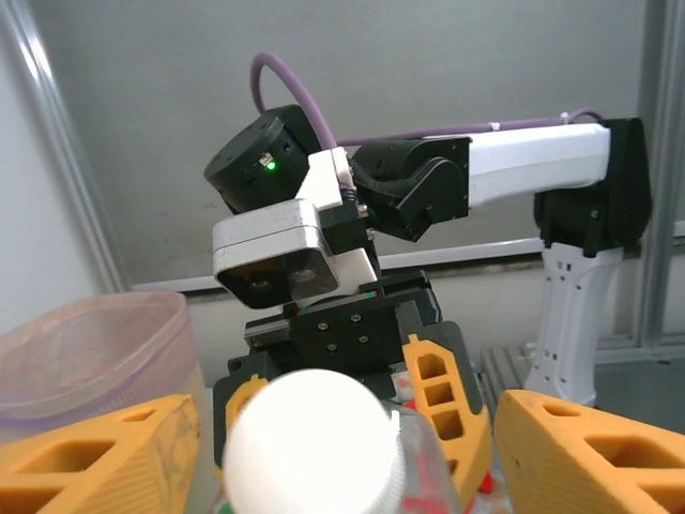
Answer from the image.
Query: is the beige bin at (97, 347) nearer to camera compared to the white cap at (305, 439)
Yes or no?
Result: No
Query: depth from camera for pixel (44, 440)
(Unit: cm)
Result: Roughly 7.1 centimetres from the viewpoint.
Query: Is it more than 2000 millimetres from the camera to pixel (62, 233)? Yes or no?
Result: No
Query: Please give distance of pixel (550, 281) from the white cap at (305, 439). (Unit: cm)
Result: The distance is about 45.0 centimetres.
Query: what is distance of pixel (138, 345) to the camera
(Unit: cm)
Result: Approximately 64.5 centimetres.
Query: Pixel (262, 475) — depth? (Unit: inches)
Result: Maybe 3.0 inches.
